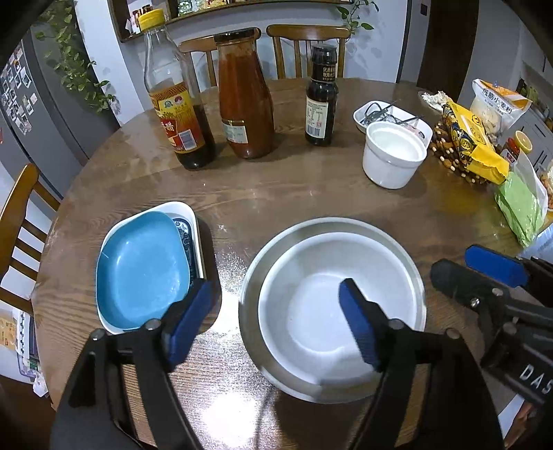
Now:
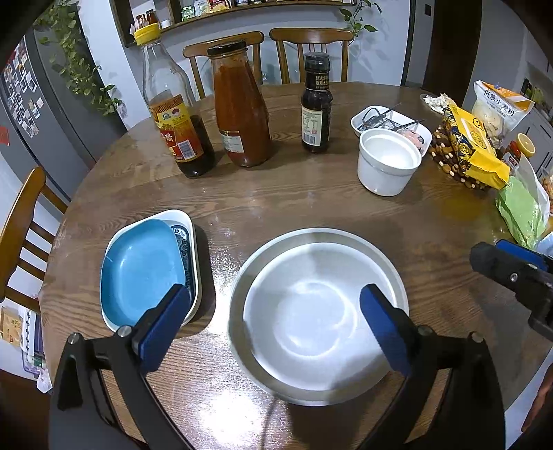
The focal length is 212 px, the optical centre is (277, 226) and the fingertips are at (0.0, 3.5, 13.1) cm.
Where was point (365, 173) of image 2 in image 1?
[371, 165]
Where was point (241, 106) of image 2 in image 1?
[246, 95]
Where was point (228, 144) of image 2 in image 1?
[231, 134]
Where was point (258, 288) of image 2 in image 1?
[273, 280]
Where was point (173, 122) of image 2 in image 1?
[175, 110]
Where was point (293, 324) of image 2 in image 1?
[307, 319]
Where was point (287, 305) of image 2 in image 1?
[300, 299]
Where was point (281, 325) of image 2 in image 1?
[295, 321]
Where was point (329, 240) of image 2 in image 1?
[344, 230]
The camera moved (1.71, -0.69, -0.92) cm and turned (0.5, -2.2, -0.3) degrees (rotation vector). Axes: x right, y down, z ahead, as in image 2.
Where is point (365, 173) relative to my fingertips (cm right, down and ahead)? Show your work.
In image 1: (371, 165)
Lens distortion: too large to triangulate
Estimated depth ≈ 24.7 cm
Right of the camera ≈ 11.2 cm
Down from the camera ≈ -6.7 cm
Offset = (right, down, depth) - fingertips = (11.2, -6.7, 24.7) - (0.0, 3.5, 13.1) = (11.2, -10.2, 11.6) cm
If I closed now, would that point be between the fingertips? no
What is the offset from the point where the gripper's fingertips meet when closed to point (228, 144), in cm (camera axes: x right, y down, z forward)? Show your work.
In image 1: (231, 134)
Lens distortion: small
Corrected for the turn = (231, 134) rotated by (-0.5, 2.2, 0.3) degrees = (240, 137)
Shift in x = 240 - 228 = 12 px
Pixels from centre = 240 - 277 = -37 px
Depth = (focal length * move right - pixels from centre * move ahead) / shift = (212 * 1.71 - (-37) * (-0.92)) / 12 = (362.52 - 34.04) / 12 = 328.48 / 12 = 27.4 cm
Right of the camera ≈ -6.9 cm
Down from the camera ≈ -11.4 cm
Offset = (right, down, depth) - fingertips = (-6.9, -11.4, 27.4) - (0.0, 3.5, 13.1) = (-6.9, -14.9, 14.3) cm
If I closed now, would that point be between the fingertips? no
